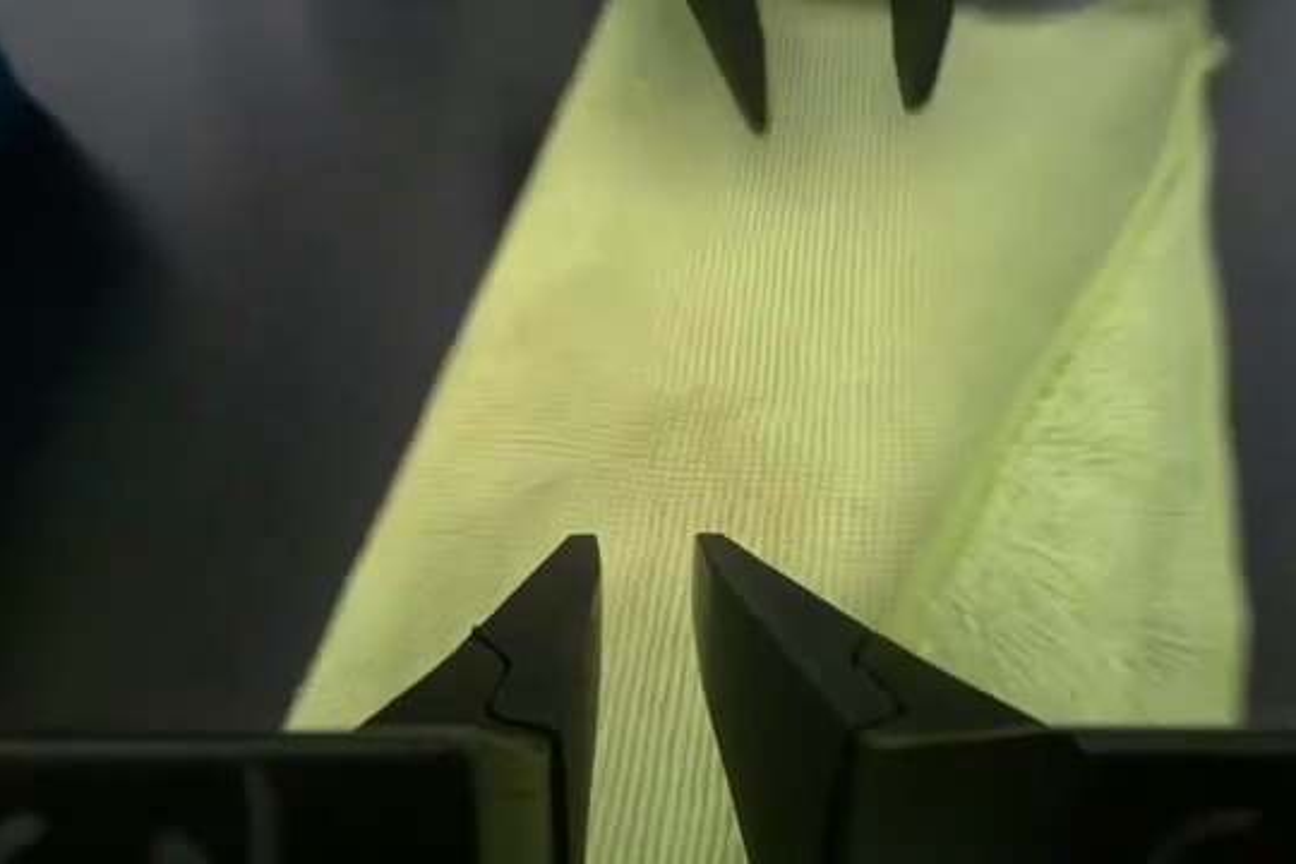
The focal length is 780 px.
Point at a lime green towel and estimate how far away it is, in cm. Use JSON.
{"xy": [841, 339], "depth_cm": 16.7}
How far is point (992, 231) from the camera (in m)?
0.178
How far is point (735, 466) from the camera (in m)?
0.154
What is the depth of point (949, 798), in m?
0.047
